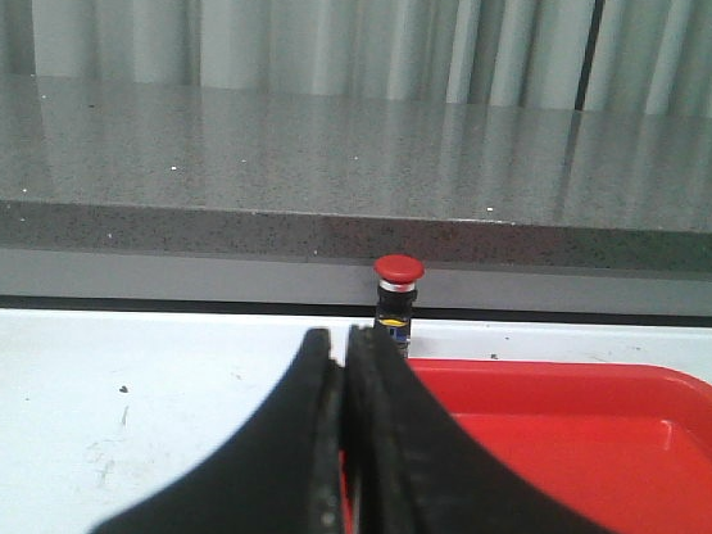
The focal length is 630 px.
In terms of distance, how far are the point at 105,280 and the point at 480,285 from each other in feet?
1.069

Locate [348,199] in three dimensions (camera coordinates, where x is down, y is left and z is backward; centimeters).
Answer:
(-6.0, 0.7, -56.0)

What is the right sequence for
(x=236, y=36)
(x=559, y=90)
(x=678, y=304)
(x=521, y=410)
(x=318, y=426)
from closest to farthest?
(x=318, y=426) → (x=521, y=410) → (x=678, y=304) → (x=236, y=36) → (x=559, y=90)

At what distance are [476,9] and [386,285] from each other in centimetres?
69.6

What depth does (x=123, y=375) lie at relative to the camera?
18.17 inches

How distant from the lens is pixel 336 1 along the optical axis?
1.013 metres

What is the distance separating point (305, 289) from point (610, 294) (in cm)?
27.3

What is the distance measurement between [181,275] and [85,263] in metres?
0.079

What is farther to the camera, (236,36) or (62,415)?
(236,36)

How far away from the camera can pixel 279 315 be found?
0.566m

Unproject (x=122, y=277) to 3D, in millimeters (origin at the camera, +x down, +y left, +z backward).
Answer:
(9, 200, -542)

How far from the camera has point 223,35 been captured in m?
1.025

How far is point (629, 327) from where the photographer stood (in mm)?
577

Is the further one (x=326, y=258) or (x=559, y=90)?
(x=559, y=90)

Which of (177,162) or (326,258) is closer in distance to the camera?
(326,258)

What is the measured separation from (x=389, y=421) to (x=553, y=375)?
1.269 feet

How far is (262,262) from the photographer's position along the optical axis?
54.0cm

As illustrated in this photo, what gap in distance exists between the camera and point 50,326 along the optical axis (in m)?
0.514

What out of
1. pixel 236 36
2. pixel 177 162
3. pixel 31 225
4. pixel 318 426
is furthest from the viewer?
pixel 236 36

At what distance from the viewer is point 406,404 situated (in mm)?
90

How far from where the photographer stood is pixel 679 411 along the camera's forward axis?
1.462 ft

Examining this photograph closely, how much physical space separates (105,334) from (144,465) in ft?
0.537

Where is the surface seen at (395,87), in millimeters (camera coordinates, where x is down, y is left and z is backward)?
(-312, -69, -1081)
